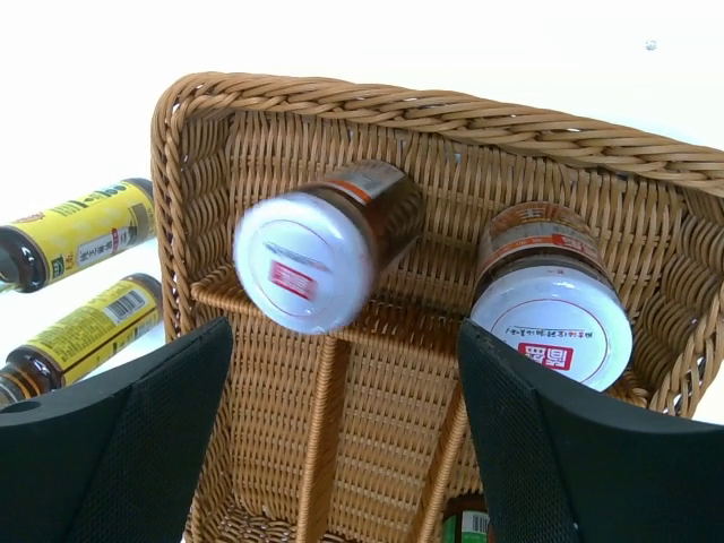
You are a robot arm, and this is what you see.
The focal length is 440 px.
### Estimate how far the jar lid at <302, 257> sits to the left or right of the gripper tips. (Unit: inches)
left: 0.7 in

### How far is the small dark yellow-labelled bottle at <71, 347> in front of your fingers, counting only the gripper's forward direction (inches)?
2.2 in

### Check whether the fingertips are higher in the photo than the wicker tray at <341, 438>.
yes

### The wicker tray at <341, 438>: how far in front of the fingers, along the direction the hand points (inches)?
1.7 in

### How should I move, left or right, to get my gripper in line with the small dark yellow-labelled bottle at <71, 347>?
left

